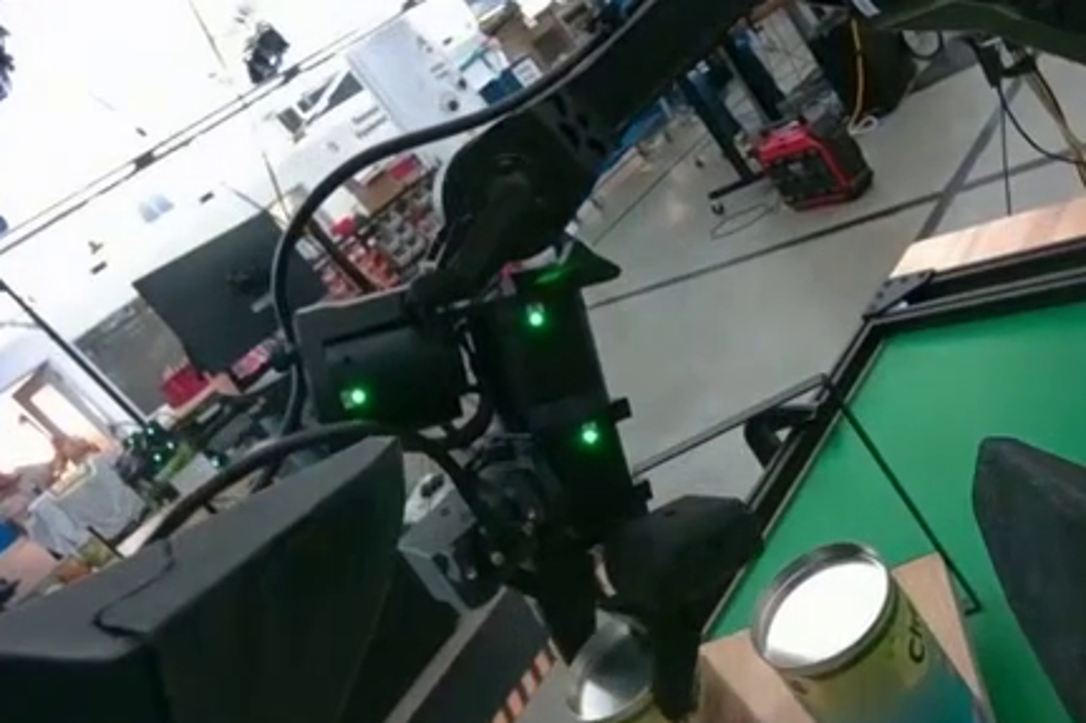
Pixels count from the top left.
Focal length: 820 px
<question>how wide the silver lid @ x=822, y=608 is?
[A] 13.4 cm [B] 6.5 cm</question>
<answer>[B]</answer>
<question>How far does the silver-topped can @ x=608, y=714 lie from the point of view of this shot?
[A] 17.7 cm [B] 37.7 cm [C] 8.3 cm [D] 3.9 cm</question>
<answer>[B]</answer>
